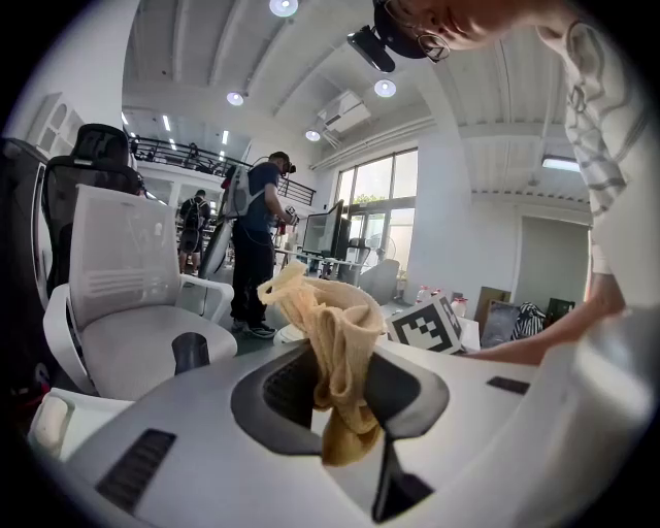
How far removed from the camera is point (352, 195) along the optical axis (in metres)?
5.410

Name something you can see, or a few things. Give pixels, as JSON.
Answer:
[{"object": "cloth", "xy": [333, 335]}]

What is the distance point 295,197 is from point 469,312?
6749mm

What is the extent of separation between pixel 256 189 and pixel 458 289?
380.8cm

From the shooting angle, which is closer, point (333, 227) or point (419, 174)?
point (333, 227)

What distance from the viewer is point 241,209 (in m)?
0.981

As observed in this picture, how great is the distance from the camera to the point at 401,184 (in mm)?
4042

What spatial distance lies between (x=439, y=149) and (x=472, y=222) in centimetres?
205.7

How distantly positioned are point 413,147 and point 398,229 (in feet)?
8.446

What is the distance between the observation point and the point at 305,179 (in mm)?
6153

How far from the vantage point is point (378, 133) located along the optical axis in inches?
145.97

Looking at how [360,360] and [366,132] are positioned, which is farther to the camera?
[366,132]

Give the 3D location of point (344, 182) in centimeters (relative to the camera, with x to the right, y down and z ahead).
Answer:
(51.5, -322.3, 570.3)

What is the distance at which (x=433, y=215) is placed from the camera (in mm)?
3165

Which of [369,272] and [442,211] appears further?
[442,211]

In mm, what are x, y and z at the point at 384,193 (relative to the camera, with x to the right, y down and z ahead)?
(1620, -2194, 4466)

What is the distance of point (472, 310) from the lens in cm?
249.1

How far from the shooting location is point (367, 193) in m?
4.924
